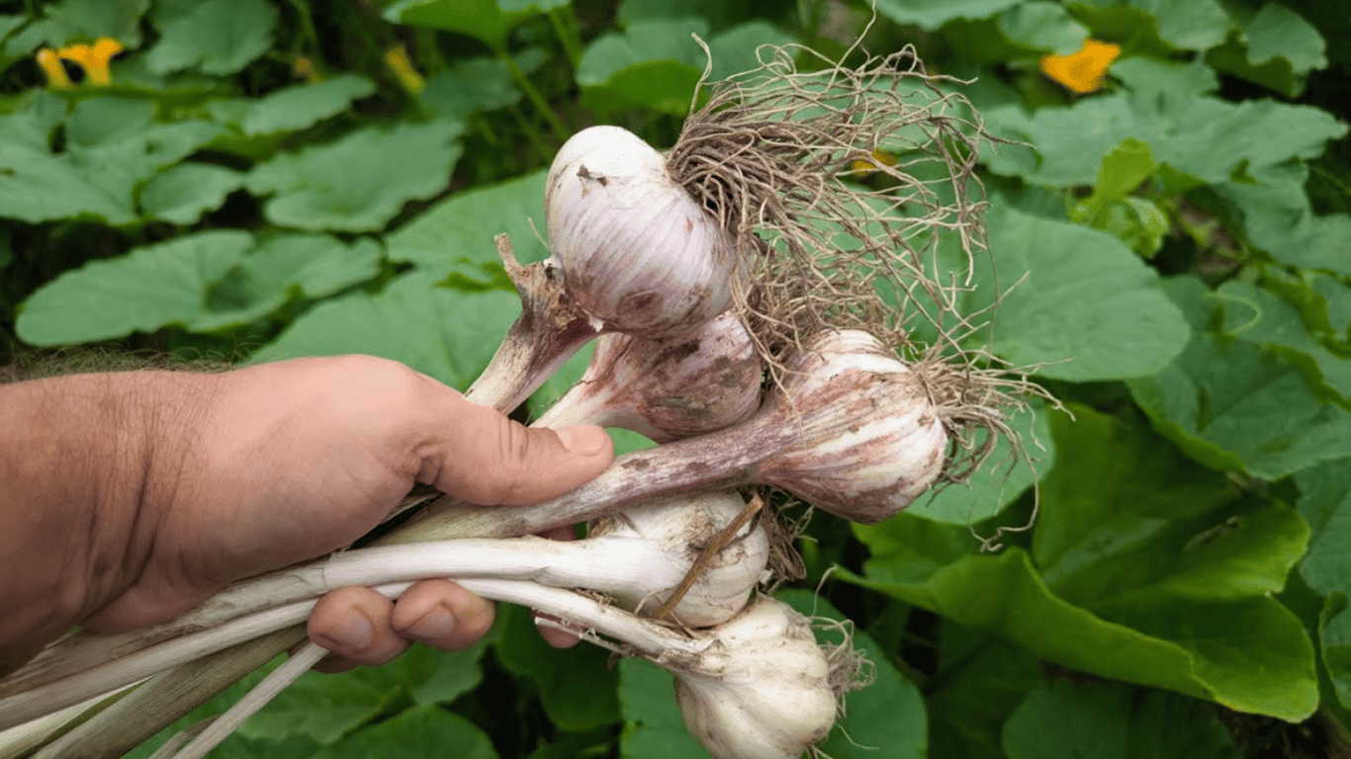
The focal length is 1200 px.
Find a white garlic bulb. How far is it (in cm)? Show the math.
Pixel: (665, 382)
Opposite edges: (535, 423), (760, 367)
Span in pixels = sqrt((760 - 535)^2 + (423 - 367)^2) = 232 px
Real span: about 6.5 cm
Depth = focal length * real span / span in pixels = 1200 * 6.5 / 232 = 33.6 cm
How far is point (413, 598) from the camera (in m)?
0.32
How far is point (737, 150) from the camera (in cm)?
31.8
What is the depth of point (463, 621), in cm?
32.8
